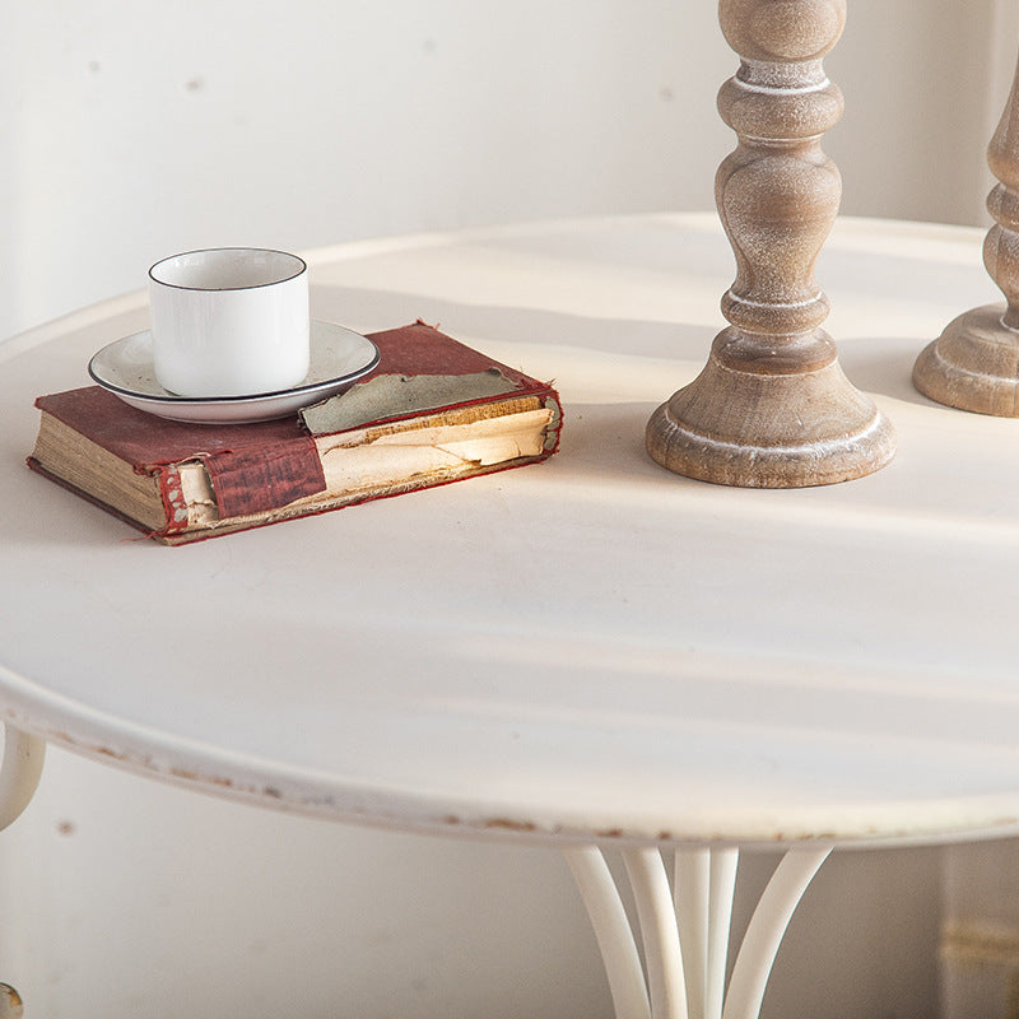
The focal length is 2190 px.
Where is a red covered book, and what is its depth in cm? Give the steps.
Position in the image: (306, 448)
Opposite edges: (38, 471), (558, 406)
Size in pixels = sqrt((558 - 38)**2 + (471 - 406)**2) = 524 px
Actual size ~ 22.2 cm
Distance from the camera = focal length * actual size / size in pixels = 2190 * 22.2 / 524 = 92.8 cm
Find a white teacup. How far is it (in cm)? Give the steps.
Position in the image: (229, 321)
Opposite edges: (152, 330), (307, 313)
Size in pixels = sqrt((307 - 152)**2 + (330 - 313)**2) = 156 px
Actual size ~ 6.6 cm
Distance from the camera = focal length * actual size / size in pixels = 2190 * 6.6 / 156 = 92.7 cm
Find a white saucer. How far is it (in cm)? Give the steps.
Position in the image: (261, 406)
Opposite edges: (98, 384), (376, 363)
Size in pixels = sqrt((376 - 98)**2 + (384 - 363)**2) = 279 px
Actual size ~ 12.0 cm
Distance from the camera = focal length * actual size / size in pixels = 2190 * 12.0 / 279 = 94.2 cm
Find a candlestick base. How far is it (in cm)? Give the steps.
Position in the image: (771, 429)
Opposite edges: (648, 427), (893, 432)
Size in pixels = sqrt((893 - 648)**2 + (432 - 427)**2) = 245 px
Actual size ~ 10.6 cm
Distance from the camera = focal length * actual size / size in pixels = 2190 * 10.6 / 245 = 94.8 cm
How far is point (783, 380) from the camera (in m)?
0.94
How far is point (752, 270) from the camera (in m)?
0.94
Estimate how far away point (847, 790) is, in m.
0.74
